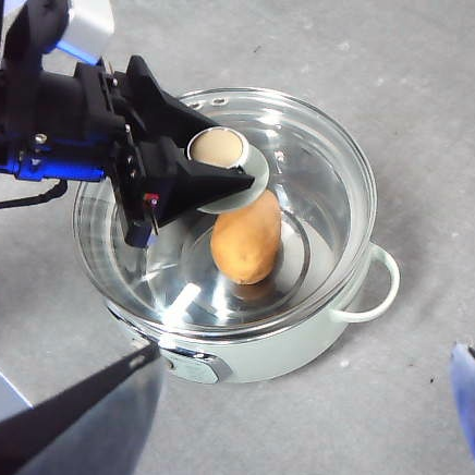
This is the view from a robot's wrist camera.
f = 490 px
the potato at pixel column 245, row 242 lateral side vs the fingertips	left
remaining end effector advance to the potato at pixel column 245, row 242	0.294 meters
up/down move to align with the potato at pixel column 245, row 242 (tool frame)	down 0.070 meters
